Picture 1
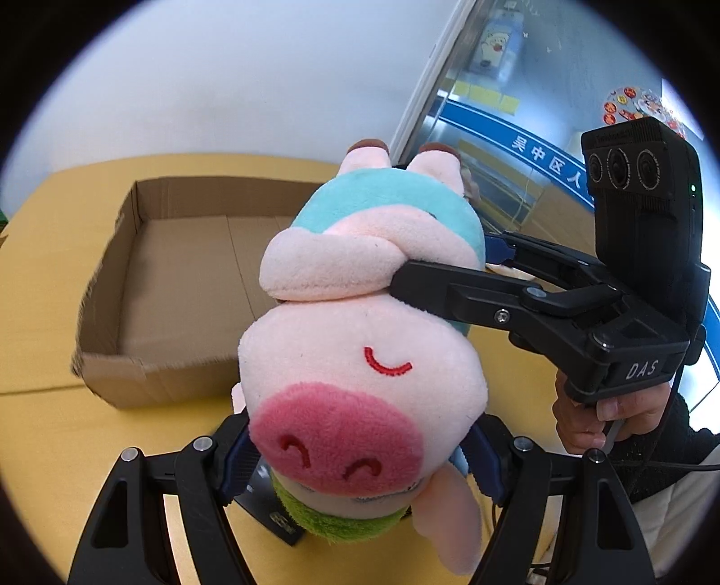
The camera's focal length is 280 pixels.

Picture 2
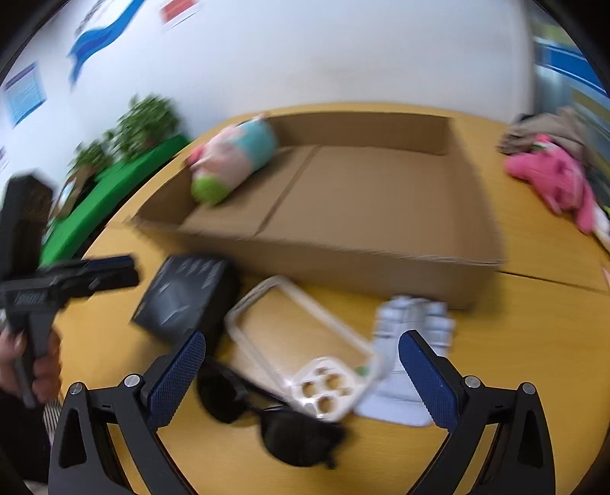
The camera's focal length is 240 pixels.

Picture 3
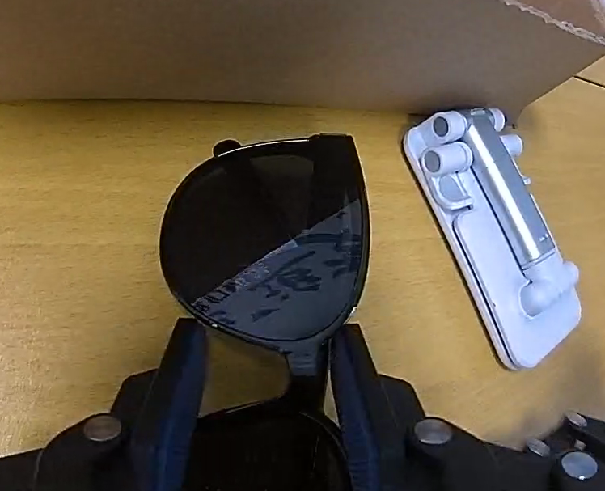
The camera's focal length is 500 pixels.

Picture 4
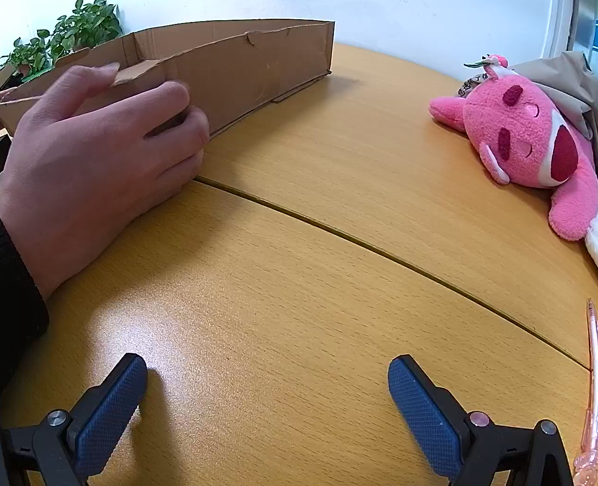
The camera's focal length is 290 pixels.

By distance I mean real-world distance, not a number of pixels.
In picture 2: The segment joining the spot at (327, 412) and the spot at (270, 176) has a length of 36.8 cm.
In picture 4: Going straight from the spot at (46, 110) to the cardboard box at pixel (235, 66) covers 15.1 cm.
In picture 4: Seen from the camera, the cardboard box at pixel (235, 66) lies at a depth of 20.0 cm.
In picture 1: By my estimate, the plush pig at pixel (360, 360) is 6.8 cm from the camera.
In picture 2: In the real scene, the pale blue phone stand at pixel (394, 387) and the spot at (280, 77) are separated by 105.1 cm, point to point.
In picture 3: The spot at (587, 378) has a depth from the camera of 21.0 cm.
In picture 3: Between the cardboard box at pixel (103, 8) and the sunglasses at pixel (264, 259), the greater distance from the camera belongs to the sunglasses.
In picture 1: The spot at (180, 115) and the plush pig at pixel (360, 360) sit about 93.7 cm from each other.
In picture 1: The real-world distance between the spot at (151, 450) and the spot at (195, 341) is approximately 12.4 cm.
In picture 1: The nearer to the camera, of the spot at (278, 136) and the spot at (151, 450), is the spot at (151, 450).
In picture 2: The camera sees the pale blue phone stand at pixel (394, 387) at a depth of 14.3 cm.
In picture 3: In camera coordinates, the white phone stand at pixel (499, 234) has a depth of 18.6 cm.
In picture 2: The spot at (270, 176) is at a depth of 39.4 cm.
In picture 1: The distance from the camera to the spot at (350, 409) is 6.3 cm.
